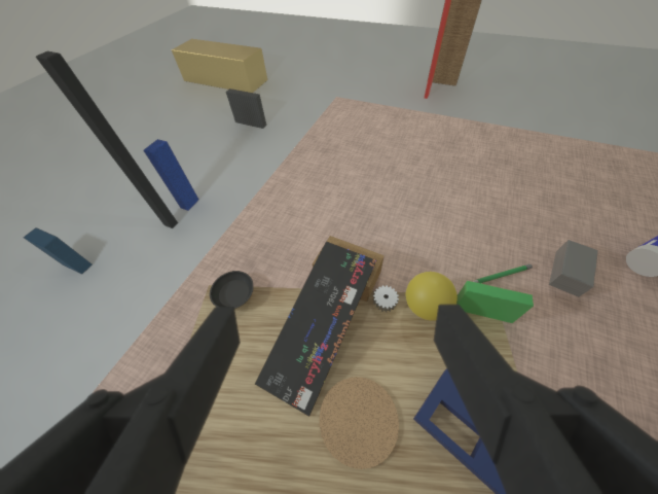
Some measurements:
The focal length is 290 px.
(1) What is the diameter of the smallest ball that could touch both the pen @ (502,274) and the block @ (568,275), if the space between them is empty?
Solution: 27 millimeters
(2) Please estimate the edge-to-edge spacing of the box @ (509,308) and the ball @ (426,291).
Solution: 7 millimeters
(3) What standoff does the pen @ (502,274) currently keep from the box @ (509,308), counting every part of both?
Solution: 31 millimeters
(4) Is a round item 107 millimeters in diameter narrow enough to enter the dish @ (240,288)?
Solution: no
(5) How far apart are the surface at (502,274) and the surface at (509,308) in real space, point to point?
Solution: 82 millimeters
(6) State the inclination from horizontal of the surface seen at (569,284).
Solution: 90 degrees
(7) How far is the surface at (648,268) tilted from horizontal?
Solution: 90 degrees
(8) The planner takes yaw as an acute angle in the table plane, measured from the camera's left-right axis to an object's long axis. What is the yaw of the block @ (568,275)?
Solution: 58 degrees
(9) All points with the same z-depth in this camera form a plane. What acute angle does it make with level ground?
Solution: 37 degrees
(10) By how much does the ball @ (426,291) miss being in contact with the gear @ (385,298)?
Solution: 12 millimeters
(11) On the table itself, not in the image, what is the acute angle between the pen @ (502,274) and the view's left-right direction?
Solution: 16 degrees
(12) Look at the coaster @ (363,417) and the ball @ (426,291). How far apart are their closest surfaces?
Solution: 103 millimeters
